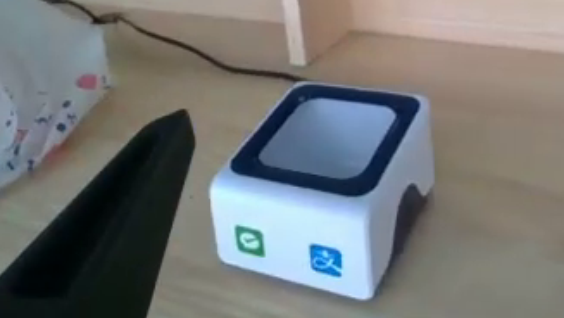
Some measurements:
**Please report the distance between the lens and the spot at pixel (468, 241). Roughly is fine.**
35 centimeters

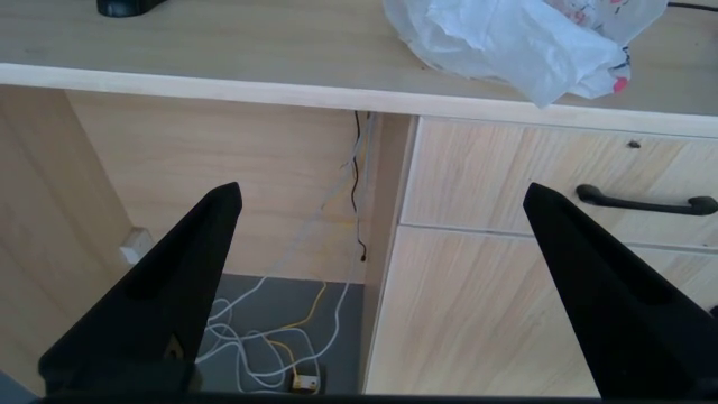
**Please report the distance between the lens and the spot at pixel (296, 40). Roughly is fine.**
37 centimeters

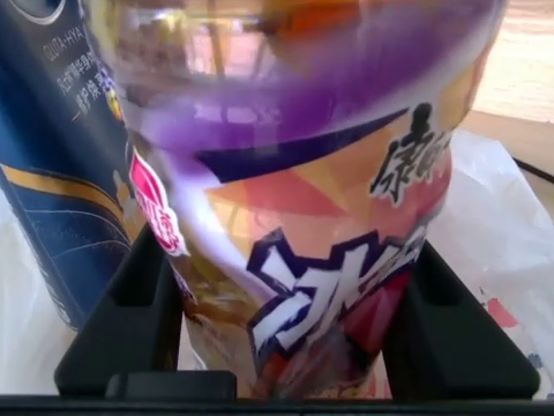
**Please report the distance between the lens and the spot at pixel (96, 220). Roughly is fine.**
13 centimeters

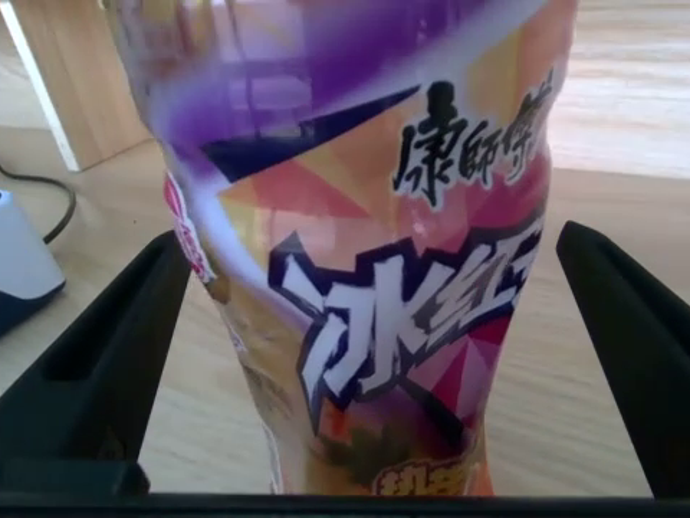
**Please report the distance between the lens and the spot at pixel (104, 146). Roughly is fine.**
51 centimeters

